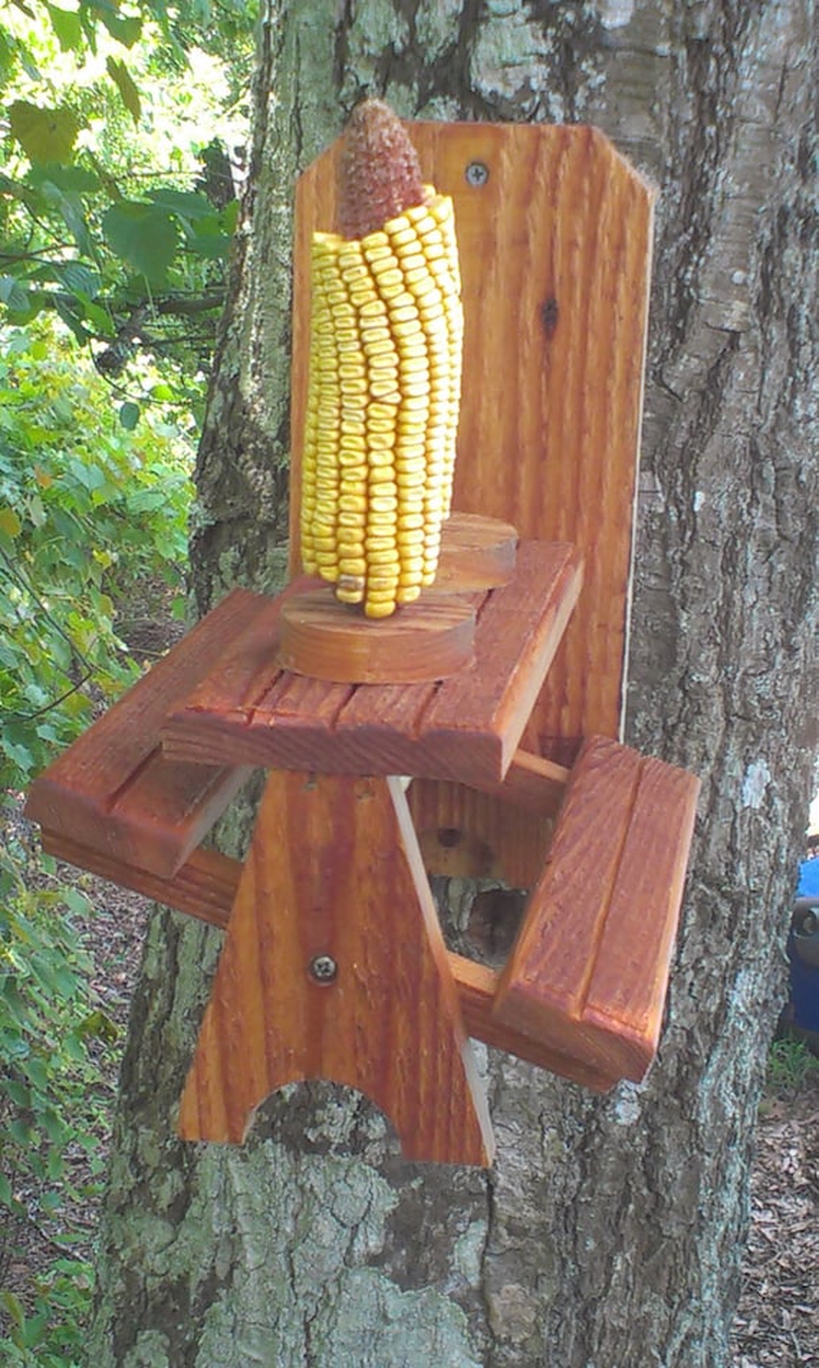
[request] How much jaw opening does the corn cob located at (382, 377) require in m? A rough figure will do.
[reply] 0.05m.
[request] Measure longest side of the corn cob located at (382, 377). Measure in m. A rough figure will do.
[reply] 0.16m.
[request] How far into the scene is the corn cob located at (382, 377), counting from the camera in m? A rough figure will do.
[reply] 0.66m.
